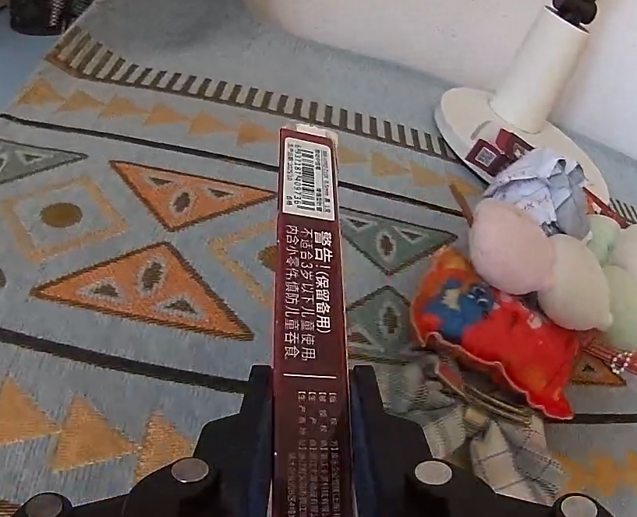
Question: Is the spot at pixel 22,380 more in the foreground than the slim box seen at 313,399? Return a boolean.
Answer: false

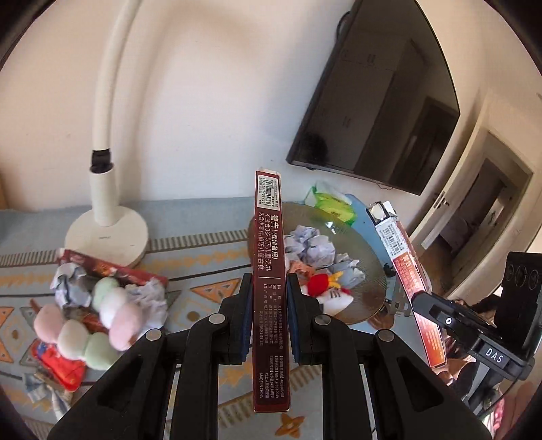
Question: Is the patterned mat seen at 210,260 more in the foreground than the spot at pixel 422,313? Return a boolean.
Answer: false

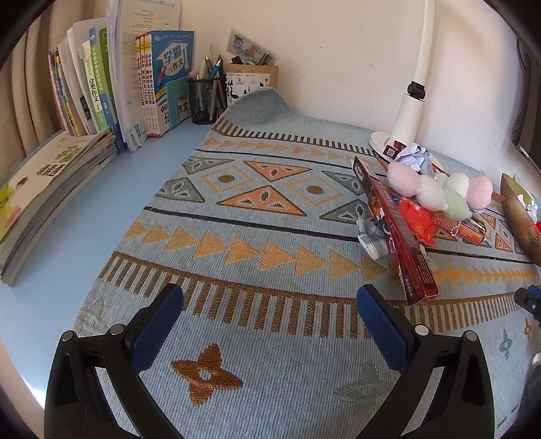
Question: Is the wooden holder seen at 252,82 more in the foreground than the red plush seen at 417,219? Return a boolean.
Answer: false

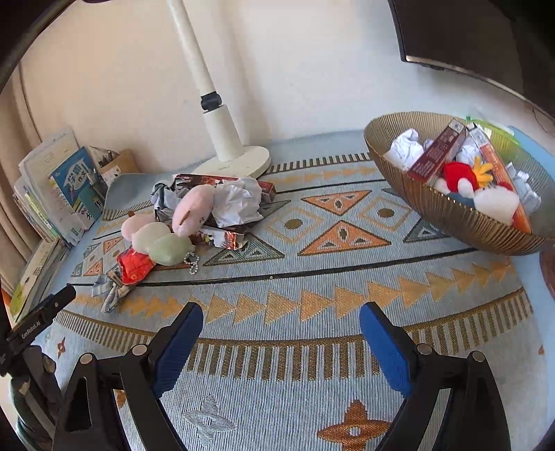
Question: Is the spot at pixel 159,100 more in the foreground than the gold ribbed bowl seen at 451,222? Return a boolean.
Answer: false

